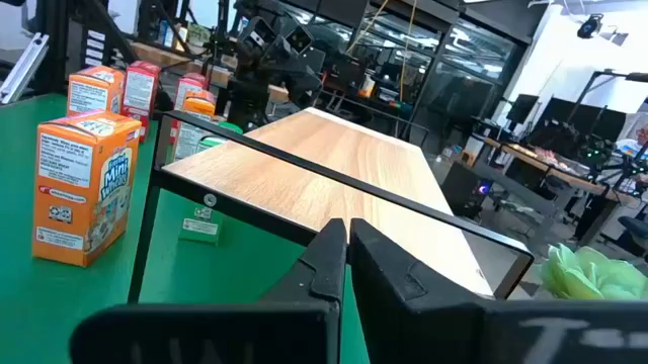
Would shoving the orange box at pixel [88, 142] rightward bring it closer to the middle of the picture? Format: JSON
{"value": "yes"}
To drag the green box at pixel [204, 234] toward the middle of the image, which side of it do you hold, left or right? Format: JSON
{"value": "right"}
